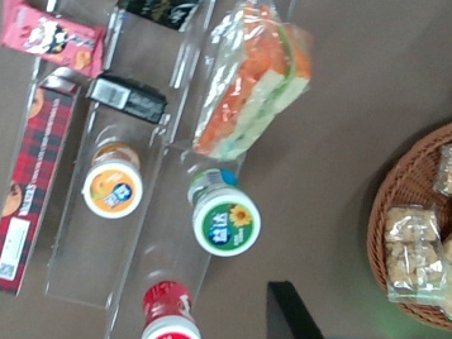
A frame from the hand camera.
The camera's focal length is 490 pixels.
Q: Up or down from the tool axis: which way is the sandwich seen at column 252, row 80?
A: up
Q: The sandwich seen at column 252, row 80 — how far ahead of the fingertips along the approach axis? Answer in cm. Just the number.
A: 22.5
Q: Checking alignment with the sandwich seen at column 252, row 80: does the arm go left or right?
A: right
